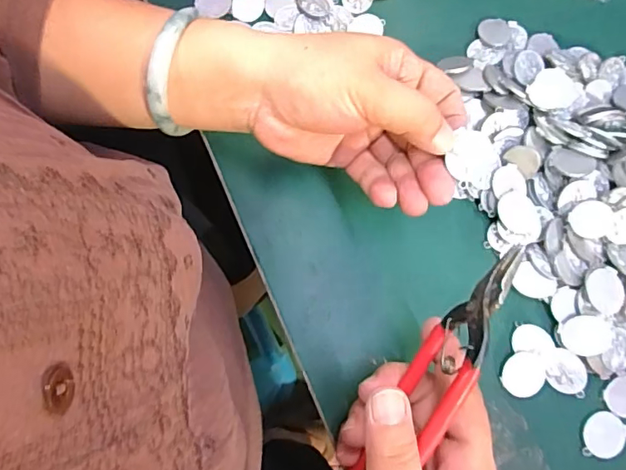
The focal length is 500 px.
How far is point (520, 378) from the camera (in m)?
0.282
